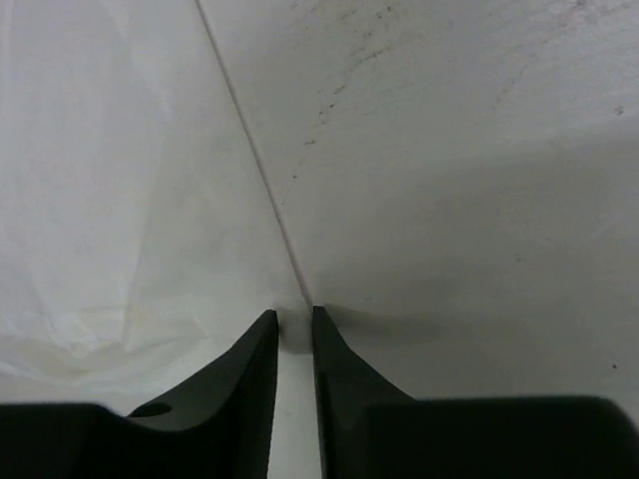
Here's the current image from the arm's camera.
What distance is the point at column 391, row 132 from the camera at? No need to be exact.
Roughly 5 inches.

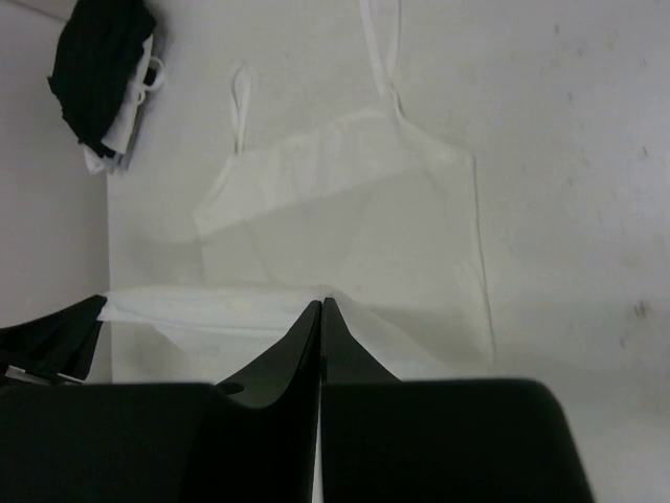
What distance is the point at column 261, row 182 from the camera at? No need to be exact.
Roughly 16 inches.

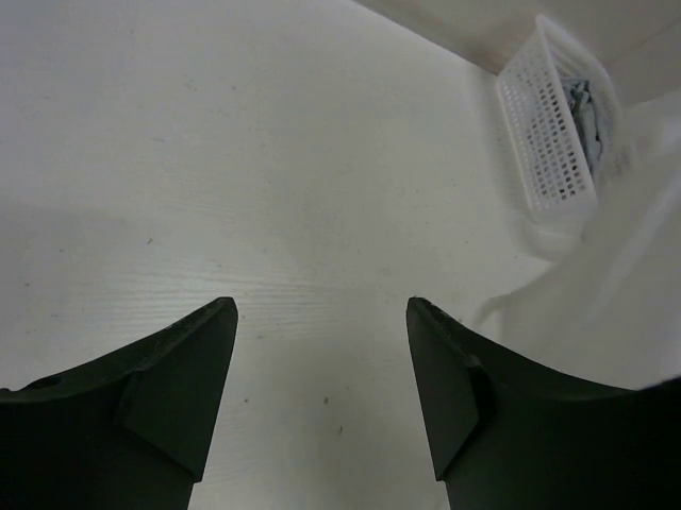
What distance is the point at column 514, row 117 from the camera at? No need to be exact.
Roughly 26 inches.

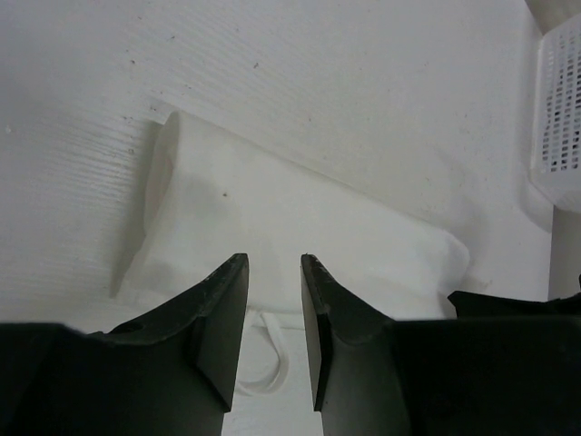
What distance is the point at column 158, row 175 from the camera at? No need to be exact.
Roughly 7 inches.

